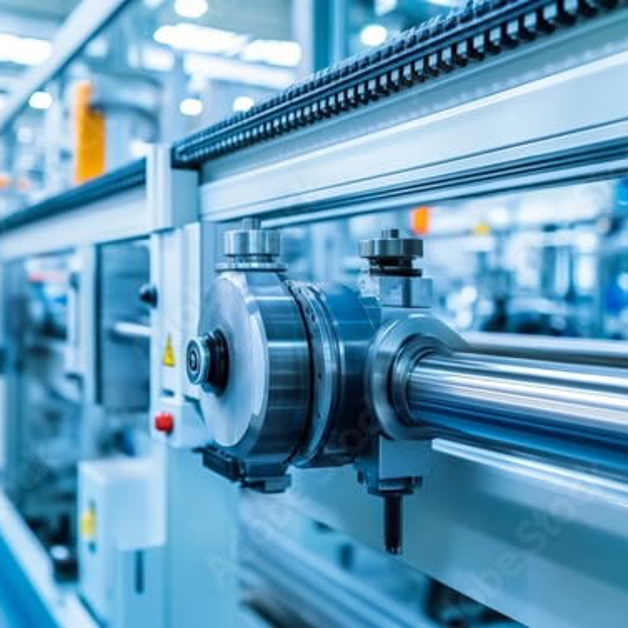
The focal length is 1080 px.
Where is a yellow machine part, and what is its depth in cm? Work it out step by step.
Location: (87, 134)
Edges: (85, 80), (90, 179)
Span in the image = sqrt((90 - 85)^2 + (179 - 80)^2) = 99 px
Actual span ≈ 40.2 cm
Depth = focal length * actual span / span in the image = 1080 * 40.2 / 99 = 438.5 cm
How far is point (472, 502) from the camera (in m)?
2.498
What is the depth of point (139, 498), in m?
3.423
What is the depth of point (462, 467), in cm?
251.9
